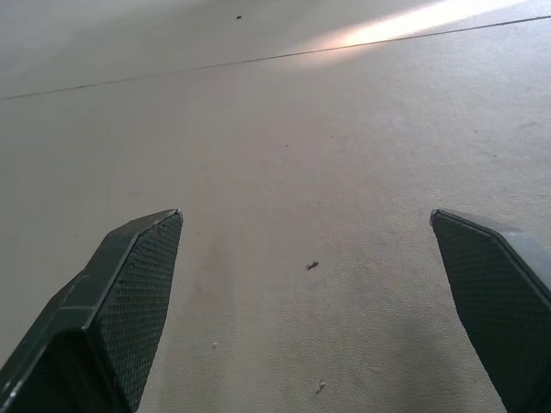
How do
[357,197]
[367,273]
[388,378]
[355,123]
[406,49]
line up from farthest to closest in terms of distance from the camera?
[406,49]
[355,123]
[357,197]
[367,273]
[388,378]

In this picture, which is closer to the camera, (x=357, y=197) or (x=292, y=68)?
(x=357, y=197)

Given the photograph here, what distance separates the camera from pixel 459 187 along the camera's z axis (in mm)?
136

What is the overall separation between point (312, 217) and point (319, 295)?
33mm

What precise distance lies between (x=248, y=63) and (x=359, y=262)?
0.155m

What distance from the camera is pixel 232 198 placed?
0.155m

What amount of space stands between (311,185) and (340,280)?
0.046 meters

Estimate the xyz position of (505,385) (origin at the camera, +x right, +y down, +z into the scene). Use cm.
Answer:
(4.5, 3.5, 7.0)

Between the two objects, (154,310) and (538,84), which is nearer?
(154,310)

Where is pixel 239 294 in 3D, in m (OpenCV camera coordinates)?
(-0.013, 0.030, 0.125)

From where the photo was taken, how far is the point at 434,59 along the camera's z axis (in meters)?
0.190

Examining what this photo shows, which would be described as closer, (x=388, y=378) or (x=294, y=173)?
(x=388, y=378)

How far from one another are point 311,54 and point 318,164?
95mm

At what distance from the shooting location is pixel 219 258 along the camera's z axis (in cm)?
13.6

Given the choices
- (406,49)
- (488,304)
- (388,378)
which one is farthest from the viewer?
(406,49)

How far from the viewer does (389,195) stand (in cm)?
14.0

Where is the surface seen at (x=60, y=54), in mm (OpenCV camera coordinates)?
(-180, -127, 296)

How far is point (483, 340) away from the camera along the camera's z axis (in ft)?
0.251

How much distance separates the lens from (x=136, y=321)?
0.228 feet

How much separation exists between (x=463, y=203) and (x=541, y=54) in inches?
4.36

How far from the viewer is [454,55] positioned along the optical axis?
0.623ft

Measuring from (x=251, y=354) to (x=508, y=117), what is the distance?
0.474ft

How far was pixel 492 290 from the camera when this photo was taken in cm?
7.2
